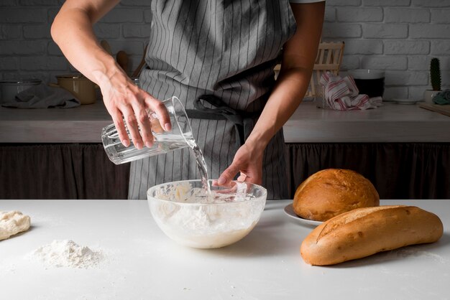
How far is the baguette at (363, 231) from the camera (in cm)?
83.5
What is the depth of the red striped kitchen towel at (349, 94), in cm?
239.5
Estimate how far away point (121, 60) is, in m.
2.68
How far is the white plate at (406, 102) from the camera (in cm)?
266.0
